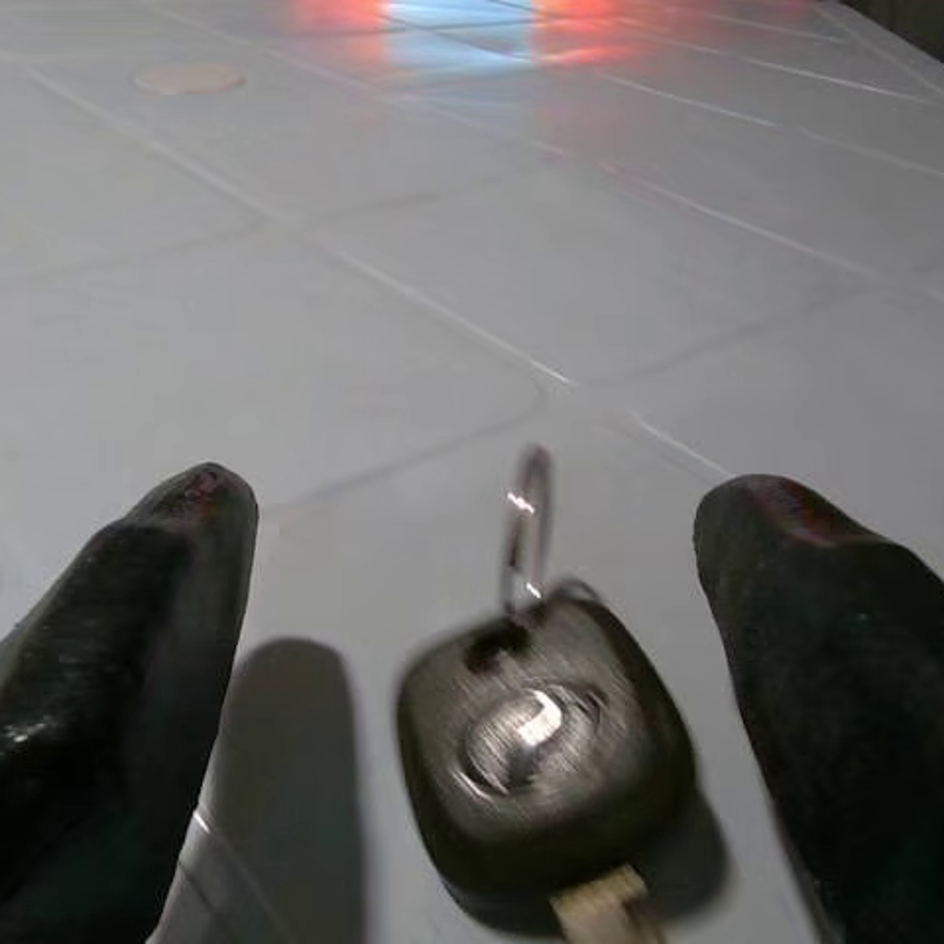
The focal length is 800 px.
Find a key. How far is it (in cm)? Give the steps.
Location: (547, 752)
Edge pixels: (407, 789), (651, 665)
Apparent span = √((651 - 407)² + (789 - 665)²) = 274 px
Physical span ≈ 3.3 cm
Depth = focal length × physical span / apparent span = 800 × 3.3 / 274 = 9.6 cm
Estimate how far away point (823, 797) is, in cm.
7.2
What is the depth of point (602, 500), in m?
0.147
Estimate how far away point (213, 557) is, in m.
0.086
